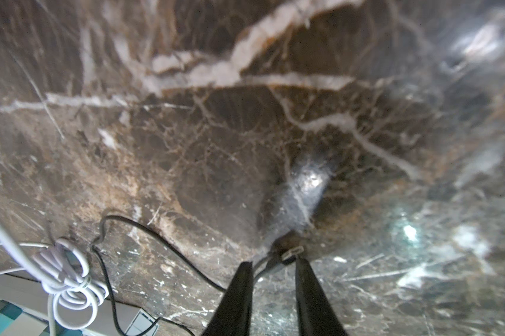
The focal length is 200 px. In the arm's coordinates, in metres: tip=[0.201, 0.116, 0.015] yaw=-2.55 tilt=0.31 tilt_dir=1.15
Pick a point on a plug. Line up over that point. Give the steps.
Plug: at (292, 251)
Spot straight below the gripper: (278, 259)
Gap right in the image ≈ 0.007 m
Gap up in the image ≈ 0.006 m
Image right, in the arm's axes = (cos(yaw), sin(yaw)) = (cos(-2.55), sin(-2.55)) = (-0.830, -0.558)
Image up, in the arm's axes = (-sin(yaw), cos(yaw)) = (0.558, -0.830)
Move = gap right × image right + gap up × image up = 0.007 × (-0.830, -0.558) + 0.006 × (0.558, -0.830) = (-0.002, -0.009) m
Goal = tip + move = (0.201, 0.116) + (-0.002, -0.009) = (0.199, 0.107) m
Length of the move = √((-0.002)² + (-0.009)²) = 0.009 m
Lined up before moving (within 0.02 m)? 0.009 < 0.02, so yes
